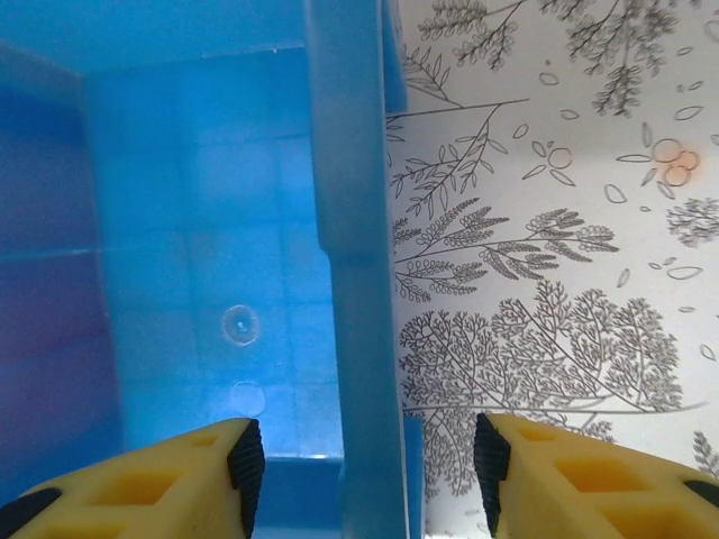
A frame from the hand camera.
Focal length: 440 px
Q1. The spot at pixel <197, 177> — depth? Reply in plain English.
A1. The camera is 18 cm from the spot at pixel <197, 177>.

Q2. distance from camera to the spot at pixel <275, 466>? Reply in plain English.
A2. About 19 cm from the camera.

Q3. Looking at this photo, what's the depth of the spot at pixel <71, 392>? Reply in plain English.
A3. Roughly 17 cm from the viewpoint.

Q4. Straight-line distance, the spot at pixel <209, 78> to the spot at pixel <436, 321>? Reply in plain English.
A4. roughly 13 cm

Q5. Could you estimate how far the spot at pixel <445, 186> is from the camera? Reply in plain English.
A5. Somewhere near 17 cm.

